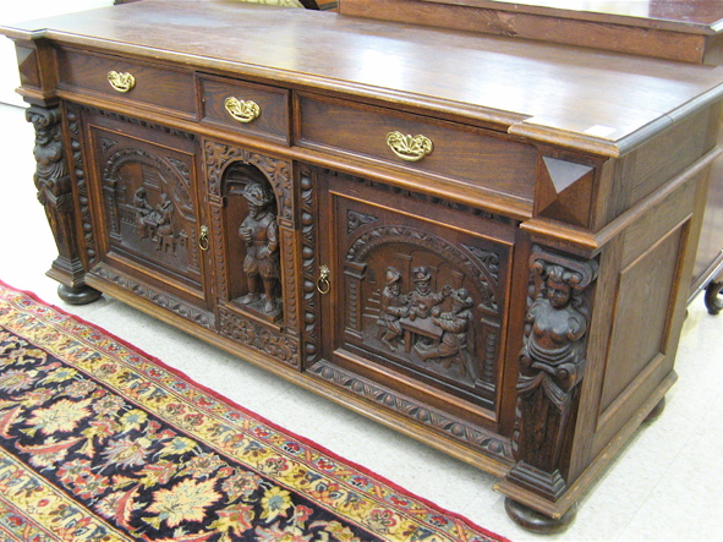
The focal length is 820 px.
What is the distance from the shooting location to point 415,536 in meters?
1.72

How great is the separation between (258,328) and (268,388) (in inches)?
7.1

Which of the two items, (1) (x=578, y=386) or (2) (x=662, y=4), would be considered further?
(2) (x=662, y=4)

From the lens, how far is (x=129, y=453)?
1.96m

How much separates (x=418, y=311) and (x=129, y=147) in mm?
1024

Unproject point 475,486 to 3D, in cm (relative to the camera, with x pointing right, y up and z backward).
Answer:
(26, -49, -187)

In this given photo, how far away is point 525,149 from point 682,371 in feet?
3.68

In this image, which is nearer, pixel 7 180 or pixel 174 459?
pixel 174 459

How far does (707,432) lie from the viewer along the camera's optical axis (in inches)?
80.8

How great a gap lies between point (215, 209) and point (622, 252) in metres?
1.04

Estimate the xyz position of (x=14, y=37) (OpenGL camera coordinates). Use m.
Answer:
(-0.98, 0.66, -2.32)

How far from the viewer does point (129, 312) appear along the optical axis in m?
2.63

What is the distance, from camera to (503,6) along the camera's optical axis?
205 cm

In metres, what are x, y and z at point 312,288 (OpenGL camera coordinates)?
(-0.12, -0.04, -2.01)

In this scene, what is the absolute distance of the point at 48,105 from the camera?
239 cm

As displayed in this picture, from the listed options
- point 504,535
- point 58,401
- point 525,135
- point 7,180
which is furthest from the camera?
point 7,180

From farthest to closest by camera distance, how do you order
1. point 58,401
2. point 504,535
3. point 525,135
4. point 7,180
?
point 7,180
point 58,401
point 504,535
point 525,135

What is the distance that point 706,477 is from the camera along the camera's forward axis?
6.20 ft

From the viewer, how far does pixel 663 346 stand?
2.01 meters

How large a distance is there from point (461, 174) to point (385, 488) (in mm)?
739

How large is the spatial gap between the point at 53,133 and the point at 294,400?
3.58ft

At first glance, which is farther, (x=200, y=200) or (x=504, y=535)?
(x=200, y=200)

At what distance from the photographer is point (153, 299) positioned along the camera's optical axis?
246 centimetres
